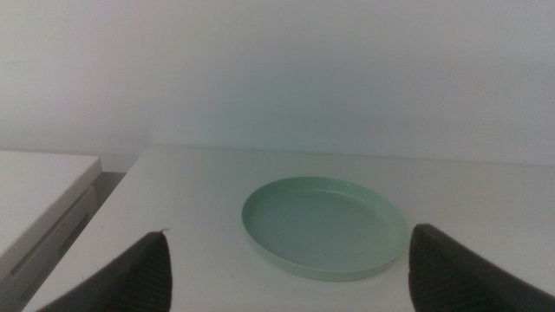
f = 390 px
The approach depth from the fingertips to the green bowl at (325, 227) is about 305 millimeters.
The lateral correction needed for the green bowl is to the right.
